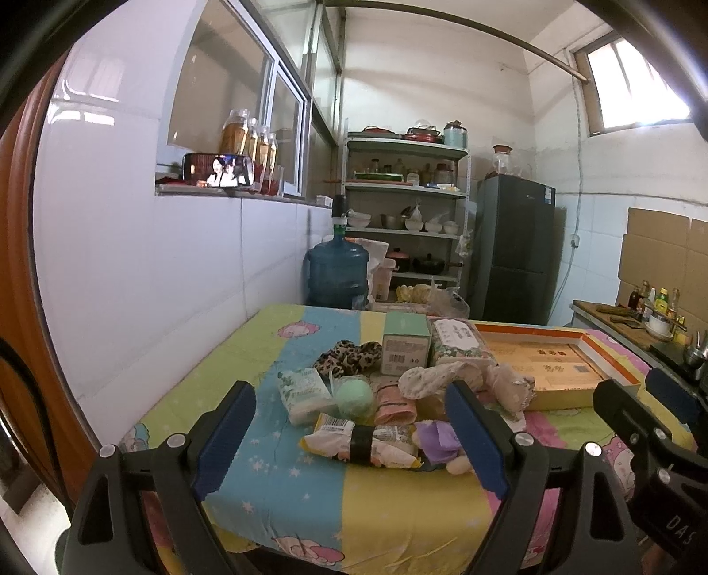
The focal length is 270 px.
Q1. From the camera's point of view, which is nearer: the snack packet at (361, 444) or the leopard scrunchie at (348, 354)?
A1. snack packet

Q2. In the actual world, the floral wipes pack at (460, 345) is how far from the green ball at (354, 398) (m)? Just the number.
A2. 0.169

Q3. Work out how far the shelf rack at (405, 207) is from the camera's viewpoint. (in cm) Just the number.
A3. 220.6

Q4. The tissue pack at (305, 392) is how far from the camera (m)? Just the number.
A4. 0.293

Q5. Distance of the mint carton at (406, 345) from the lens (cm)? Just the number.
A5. 36.1

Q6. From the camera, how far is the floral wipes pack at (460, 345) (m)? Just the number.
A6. 0.346

